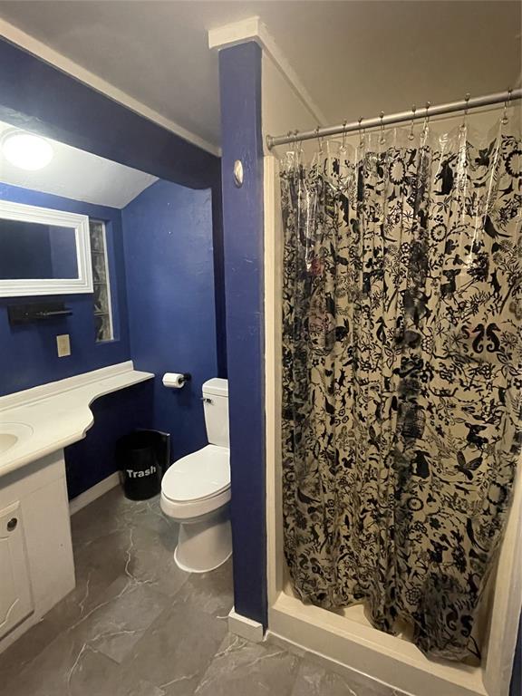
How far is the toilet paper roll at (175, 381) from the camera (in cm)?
241.0
